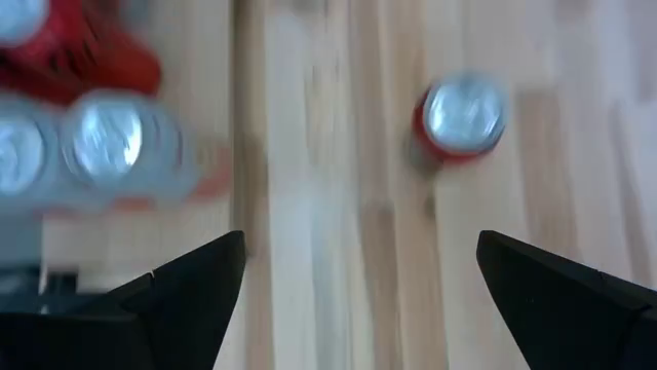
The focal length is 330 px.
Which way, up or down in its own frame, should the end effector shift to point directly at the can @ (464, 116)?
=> Up.
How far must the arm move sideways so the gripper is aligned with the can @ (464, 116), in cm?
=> Right 9.5 cm.
